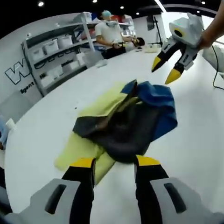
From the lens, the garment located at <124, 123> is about 195mm away.
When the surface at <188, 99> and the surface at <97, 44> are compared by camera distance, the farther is the surface at <97, 44>.
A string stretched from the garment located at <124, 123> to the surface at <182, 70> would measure 189mm.
